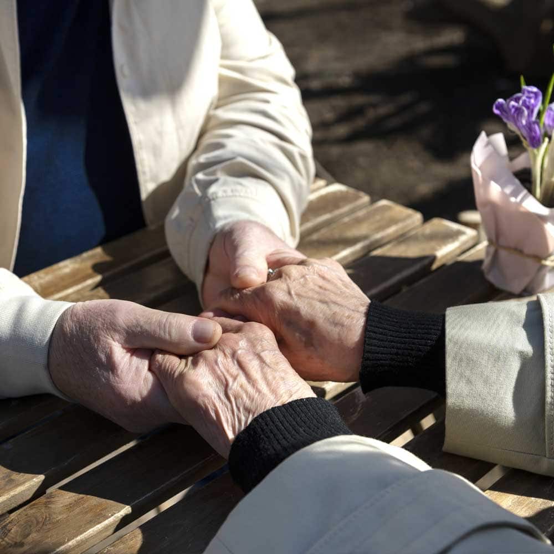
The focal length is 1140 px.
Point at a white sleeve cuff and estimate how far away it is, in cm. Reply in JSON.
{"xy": [220, 216], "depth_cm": 107.5}
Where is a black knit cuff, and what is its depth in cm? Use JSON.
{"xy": [281, 437], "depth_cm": 86.1}
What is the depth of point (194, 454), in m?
0.922
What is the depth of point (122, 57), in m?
1.127
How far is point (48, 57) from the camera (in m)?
1.111
